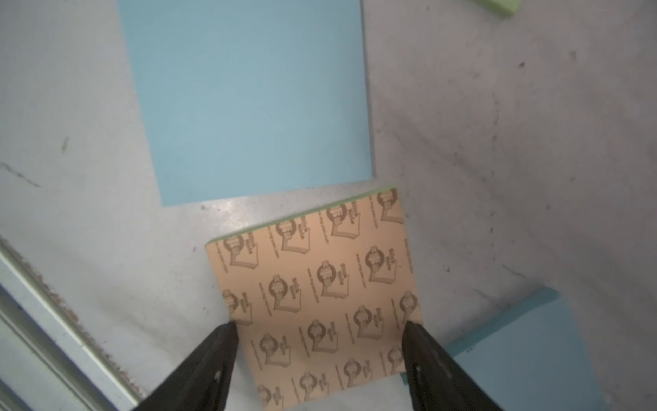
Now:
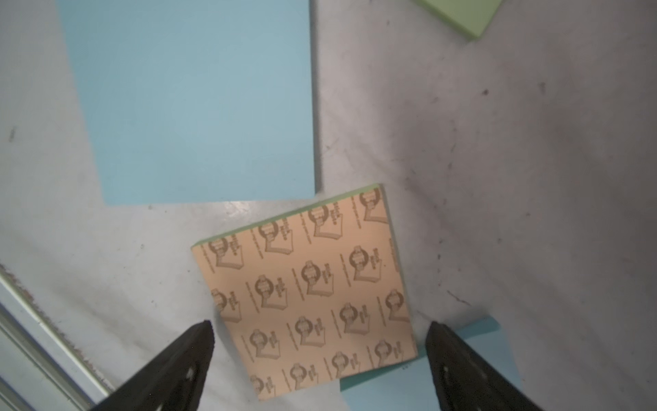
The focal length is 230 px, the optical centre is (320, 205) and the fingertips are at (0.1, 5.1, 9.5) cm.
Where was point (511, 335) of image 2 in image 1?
[572, 305]
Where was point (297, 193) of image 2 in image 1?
[352, 176]
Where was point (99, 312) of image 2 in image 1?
[148, 327]
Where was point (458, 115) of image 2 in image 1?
[498, 89]
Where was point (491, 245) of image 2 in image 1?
[540, 214]
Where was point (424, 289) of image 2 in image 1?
[479, 265]
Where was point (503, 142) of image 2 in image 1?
[542, 111]
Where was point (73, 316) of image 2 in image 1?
[119, 333]
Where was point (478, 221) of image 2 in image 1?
[526, 190]
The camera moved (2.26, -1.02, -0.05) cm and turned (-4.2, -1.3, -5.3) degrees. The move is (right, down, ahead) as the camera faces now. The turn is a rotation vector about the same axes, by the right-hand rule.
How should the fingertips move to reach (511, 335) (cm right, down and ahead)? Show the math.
Match in image 1: (572, 305)
Lens distortion: small
With the camera's turn undone = (572, 305) rotated by (4.2, 1.3, 5.3) degrees = (566, 310)
Parallax in x = 566 − 511 = 55 px
Pixels from centre = 566 − 320 = 246 px
Depth = (focal length × move right − pixels from centre × move ahead) / parallax = (230 × 2.26 − 246 × (-0.05)) / 55 = (519.8 − (-12.3)) / 55 = 532.1 / 55 = 9.7 cm
Right of the camera ≈ 8.1 cm
Down from the camera ≈ 5.1 cm
Offset = (right, down, depth) − fingertips = (8.1, 5.1, 9.7) − (0.1, 5.1, 9.5) = (8.0, 0.0, 0.2) cm
Between the fingers? no
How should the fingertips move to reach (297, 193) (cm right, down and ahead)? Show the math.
Match in image 1: (352, 176)
Lens distortion: small
With the camera's turn undone = (352, 176) rotated by (4.2, 1.3, 5.3) degrees = (361, 162)
Parallax in x = 361 − 297 = 64 px
Pixels from centre = 361 − 320 = 41 px
Depth = (focal length × move right − pixels from centre × move ahead) / parallax = (230 × 2.26 − 41 × (-0.05)) / 64 = (519.8 − (-2.05)) / 64 = 521.85 / 64 = 8.2 cm
Right of the camera = (x − centre x) × depth / focal length = (297 − 320) × 8.2 / 230 = -0.8 cm
Down from the camera = (y − centre y) × depth / focal length = (193 − 205) × 8.2 / 230 = -0.4 cm
Offset = (right, down, depth) − fingertips = (-0.8, -0.4, 8.2) − (0.1, 5.1, 9.5) = (-0.9, -5.5, -1.3) cm
Between the fingers? no
